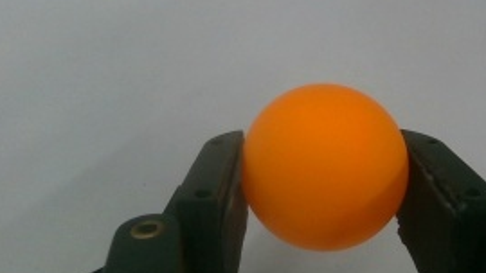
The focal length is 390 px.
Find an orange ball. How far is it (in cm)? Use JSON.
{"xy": [326, 162], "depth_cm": 6.8}
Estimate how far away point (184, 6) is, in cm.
20.1
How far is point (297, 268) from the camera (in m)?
0.150
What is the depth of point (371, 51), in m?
0.213
